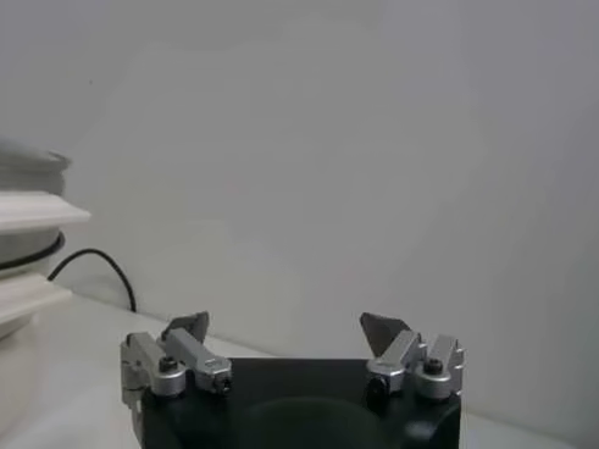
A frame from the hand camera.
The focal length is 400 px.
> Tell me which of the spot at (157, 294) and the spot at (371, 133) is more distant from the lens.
the spot at (157, 294)
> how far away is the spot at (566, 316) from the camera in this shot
47.0 cm
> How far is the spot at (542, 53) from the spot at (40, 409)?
61.7 cm
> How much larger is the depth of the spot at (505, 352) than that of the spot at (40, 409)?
15.0 cm
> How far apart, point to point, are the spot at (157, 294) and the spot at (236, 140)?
25.3 cm
